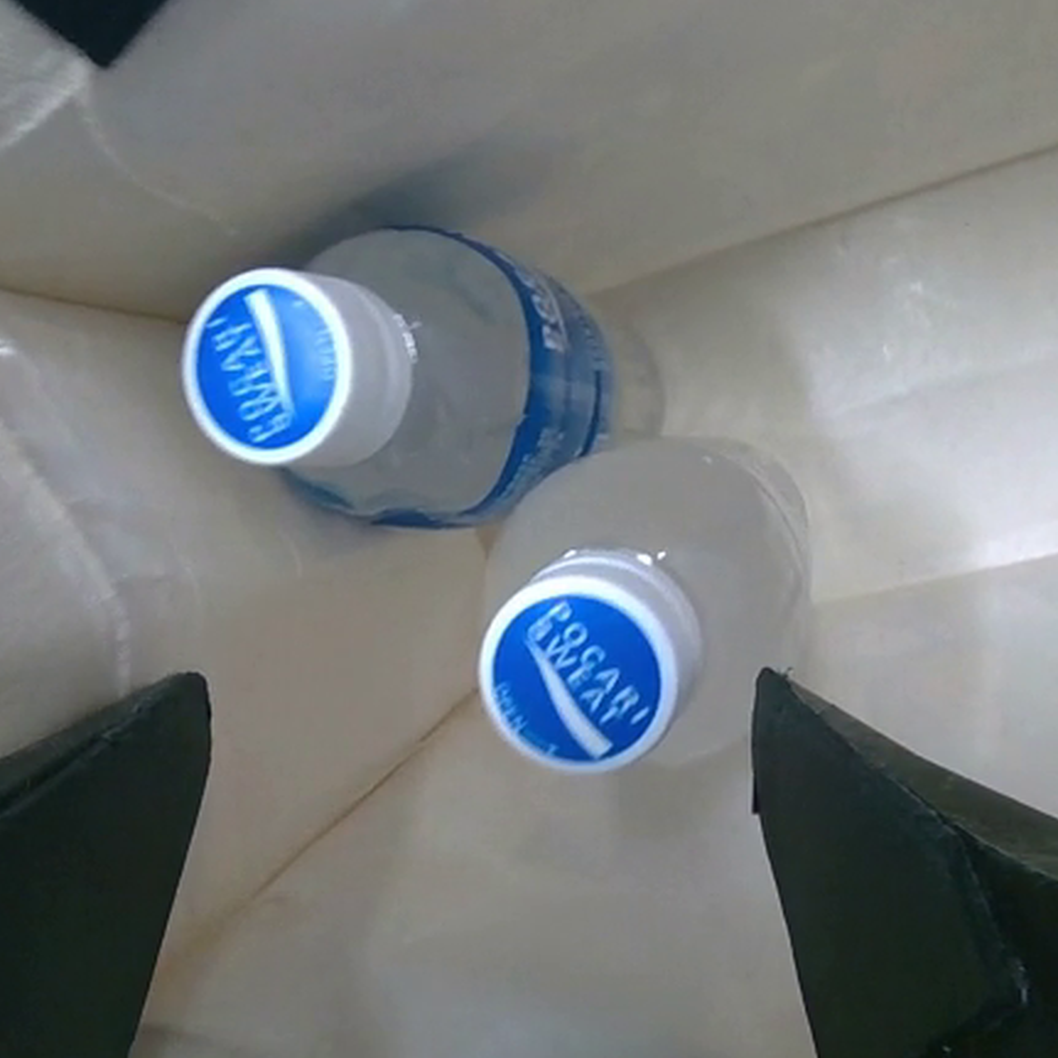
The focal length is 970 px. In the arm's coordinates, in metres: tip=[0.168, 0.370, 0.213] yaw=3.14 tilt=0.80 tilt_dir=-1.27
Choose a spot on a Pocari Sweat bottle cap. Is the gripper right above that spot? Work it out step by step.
Pocari Sweat bottle cap: at (298, 364)
Spot straight below the gripper: (475, 693)
Gap right in the picture: about -0.025 m
Gap up in the picture: about 0.050 m
Picture right, in the arm's axes = (cos(yaw), sin(yaw)) = (cos(3.14), sin(3.14)) = (-1.000, 0.002)
Picture up, in the arm's axes = (-sin(yaw), cos(yaw)) = (-0.002, -1.000)
Move = gap right * picture right + gap up * picture up = -0.025 * (-1.000, 0.002) + 0.050 * (-0.002, -1.000) = (0.025, -0.050) m
New position = tip + move = (0.168, 0.370) + (0.025, -0.050) = (0.193, 0.320) m
Length of the move = sqrt(0.025^2 + (-0.050)^2) = 0.056 m
Lined up (within 0.02 m)? 0.056 >= 0.02, so no
